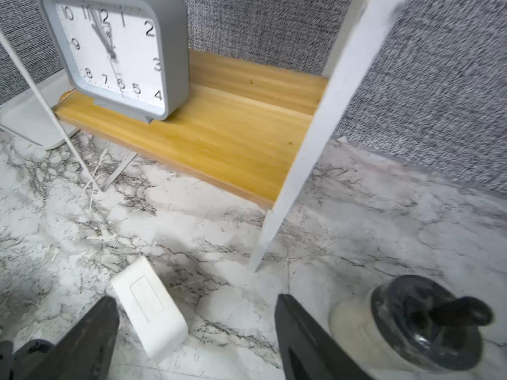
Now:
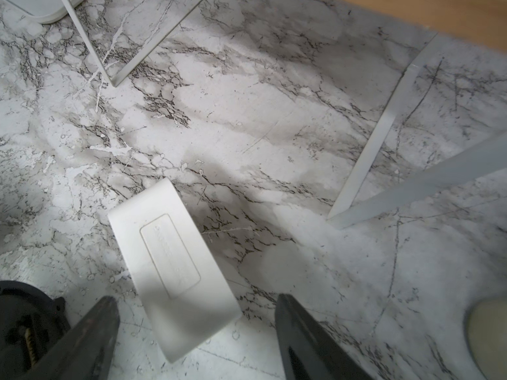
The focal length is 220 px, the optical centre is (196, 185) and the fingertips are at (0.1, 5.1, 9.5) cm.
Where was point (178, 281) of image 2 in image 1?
[152, 312]
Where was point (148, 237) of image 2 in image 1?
[135, 290]
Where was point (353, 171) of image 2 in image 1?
[261, 233]
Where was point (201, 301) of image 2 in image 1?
[166, 320]
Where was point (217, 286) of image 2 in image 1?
[173, 311]
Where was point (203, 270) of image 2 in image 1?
[165, 304]
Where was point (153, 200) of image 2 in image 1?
[136, 269]
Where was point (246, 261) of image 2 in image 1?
[199, 303]
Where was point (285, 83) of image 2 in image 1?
[215, 180]
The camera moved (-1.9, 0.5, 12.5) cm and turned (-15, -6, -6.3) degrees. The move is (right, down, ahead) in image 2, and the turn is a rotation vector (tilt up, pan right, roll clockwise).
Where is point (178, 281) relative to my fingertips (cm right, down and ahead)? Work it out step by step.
Same point in image 1: (152, 312)
Lens distortion: small, but non-square pixels can throw off triangulation
Estimated depth: about 10.8 cm
Right of the camera: about -0.9 cm
Down from the camera: about 4.4 cm
From the fingertips = (right, down, depth) - fingertips = (-0.9, 4.4, 10.8) - (0.1, 5.1, 9.5) = (-1.0, -0.7, 1.3) cm
If I closed now, would that point be between the fingertips? maybe
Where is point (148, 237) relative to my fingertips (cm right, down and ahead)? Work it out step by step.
Same point in image 1: (135, 290)
Lens distortion: small, but non-square pixels can throw off triangulation
Estimated depth: about 11.7 cm
Right of the camera: about -2.5 cm
Down from the camera: about 2.6 cm
From the fingertips = (right, down, depth) - fingertips = (-2.5, 2.6, 11.7) - (0.1, 5.1, 9.5) = (-2.6, -2.5, 2.2) cm
If I closed now, would that point be between the fingertips? no
